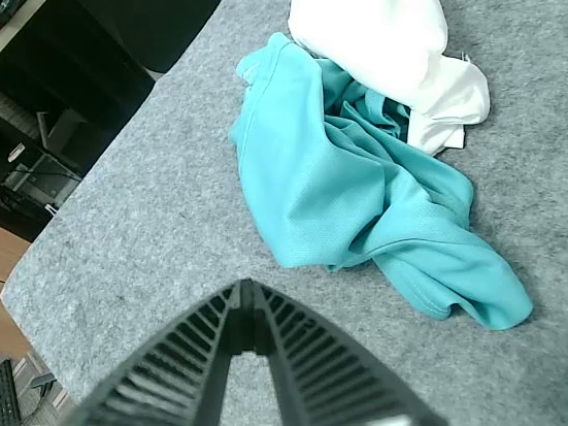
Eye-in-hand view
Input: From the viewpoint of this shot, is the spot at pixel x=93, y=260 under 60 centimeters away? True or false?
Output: True
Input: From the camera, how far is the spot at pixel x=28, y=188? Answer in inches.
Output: I'd estimate 57.4 inches.
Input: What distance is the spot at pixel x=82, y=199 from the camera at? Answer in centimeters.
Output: Its depth is about 44.4 centimeters.
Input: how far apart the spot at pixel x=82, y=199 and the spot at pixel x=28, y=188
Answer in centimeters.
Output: 118.3 centimeters
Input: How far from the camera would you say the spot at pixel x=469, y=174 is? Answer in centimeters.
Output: 28.0 centimeters.
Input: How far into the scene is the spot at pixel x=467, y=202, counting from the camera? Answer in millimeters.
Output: Its depth is about 263 millimeters.
